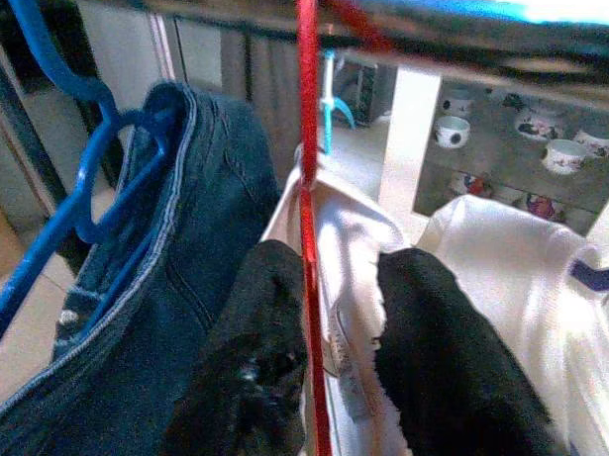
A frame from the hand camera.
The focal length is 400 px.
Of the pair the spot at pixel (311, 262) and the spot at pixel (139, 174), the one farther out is the spot at pixel (139, 174).
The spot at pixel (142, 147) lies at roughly 0.19 m from the camera.
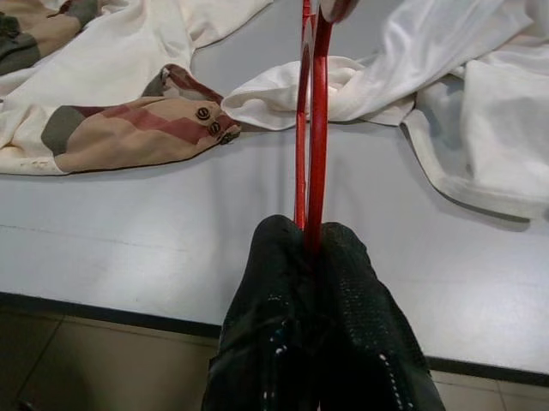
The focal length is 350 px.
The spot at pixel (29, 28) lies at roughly 0.32 m from the camera.
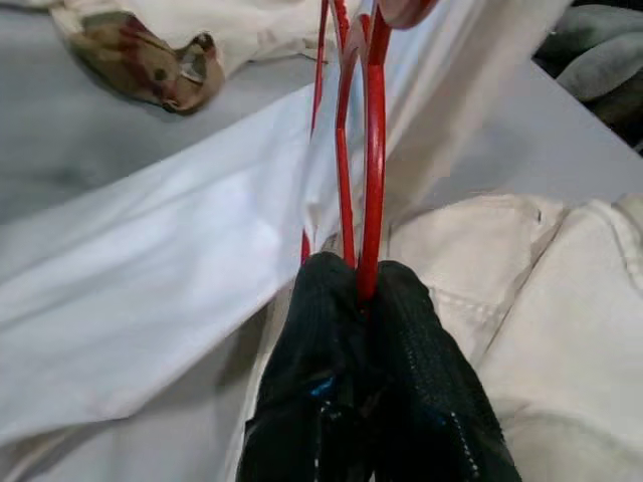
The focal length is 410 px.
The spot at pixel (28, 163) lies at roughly 0.30 m from the camera.
